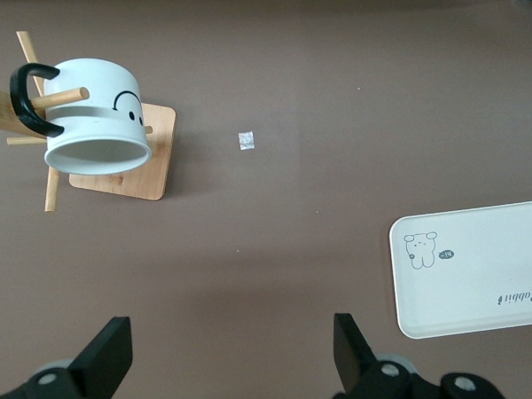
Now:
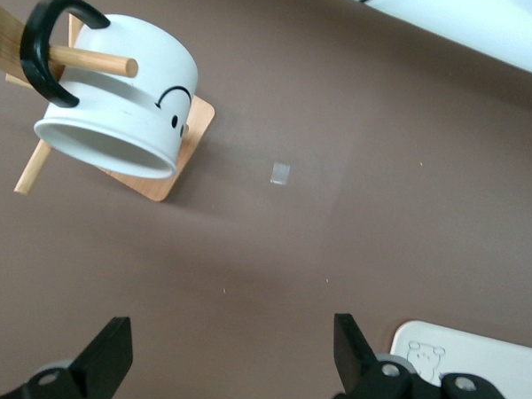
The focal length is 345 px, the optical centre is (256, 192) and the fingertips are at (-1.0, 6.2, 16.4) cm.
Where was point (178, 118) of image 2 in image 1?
[134, 113]
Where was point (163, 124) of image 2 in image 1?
[124, 120]
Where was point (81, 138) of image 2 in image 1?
[75, 155]
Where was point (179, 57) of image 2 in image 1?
[115, 72]
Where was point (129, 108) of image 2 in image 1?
[96, 119]
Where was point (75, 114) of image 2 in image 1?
[65, 137]
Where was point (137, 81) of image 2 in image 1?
[94, 100]
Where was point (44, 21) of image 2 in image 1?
[20, 86]
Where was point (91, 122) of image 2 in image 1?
[76, 137]
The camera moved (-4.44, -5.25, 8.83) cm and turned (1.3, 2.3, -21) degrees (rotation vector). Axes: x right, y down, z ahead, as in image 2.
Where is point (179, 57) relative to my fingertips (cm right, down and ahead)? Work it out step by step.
In image 1: (115, 72)
Lens distortion: small
Without the rotation = (115, 72) rotated by (-1.3, -2.3, 21) degrees = (152, 34)
Parallax in x = 152 - 179 = -27 px
Pixels from centre = 152 - 256 = -104 px
Depth = (focal length × move right - pixels from centre × move ahead) / parallax = (345 × (-4.44) - (-104) × 8.83) / (-27) = (-1531.8 - (-918.32)) / (-27) = -613.48 / (-27) = 22.7 cm
Right of the camera = (x - centre x) × depth / focal length = (179 - 256) × 22.7 / 345 = -5.1 cm
Down from the camera = (y - centre y) × depth / focal length = (57 - 192) × 22.7 / 345 = -8.9 cm
From the fingertips = (right, down, depth) - fingertips = (-5.1, -8.9, 22.7) - (-1.0, 6.2, 16.4) = (-4.1, -15.1, 6.3) cm
Would the fingertips close on that exact spot? no
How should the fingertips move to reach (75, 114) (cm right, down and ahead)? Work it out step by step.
In image 1: (65, 137)
Lens distortion: small
Without the rotation = (65, 137) rotated by (-1.3, -2.3, 21) degrees = (80, 75)
Parallax in y = 75 - 114 = -39 px
Pixels from centre = 75 - 192 = -117 px
Depth = (focal length × move down - pixels from centre × move ahead) / parallax = (345 × (-5.25) - (-117) × 8.83) / (-39) = (-1811.25 - (-1033.11)) / (-39) = -778.14 / (-39) = 20.0 cm
Right of the camera = (x - centre x) × depth / focal length = (75 - 256) × 20.0 / 345 = -10.5 cm
Down from the camera = (y - centre y) × depth / focal length = (114 - 192) × 20.0 / 345 = -4.5 cm
From the fingertips = (right, down, depth) - fingertips = (-10.5, -4.5, 20.0) - (-1.0, 6.2, 16.4) = (-9.5, -10.7, 3.6) cm
Would the fingertips close on that exact spot? no
